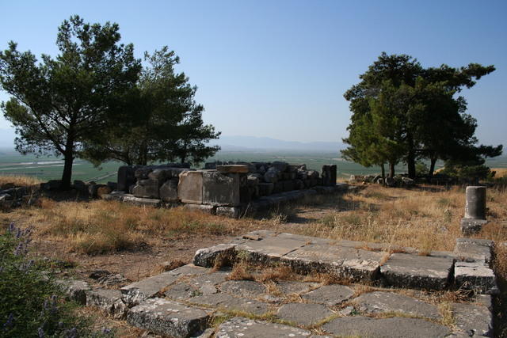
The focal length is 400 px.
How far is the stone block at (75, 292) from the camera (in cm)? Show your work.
Opposite edges: (56, 280), (89, 290)
True size ≈ 37.3 cm
Size in the image = √((89 - 56)² + (290 - 280)²) = 34 px
Distance from the camera = focal length × true size / size in the image = 400 × 37.3 / 34 = 438.8 cm
